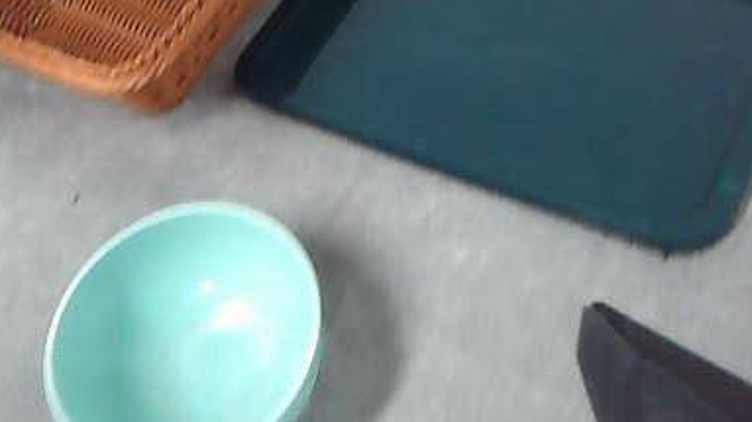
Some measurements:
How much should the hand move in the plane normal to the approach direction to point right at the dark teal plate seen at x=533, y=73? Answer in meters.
Right by 0.143 meters, down by 0.069 meters.
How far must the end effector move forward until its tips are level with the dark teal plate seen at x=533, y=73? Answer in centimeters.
32.7 centimeters.
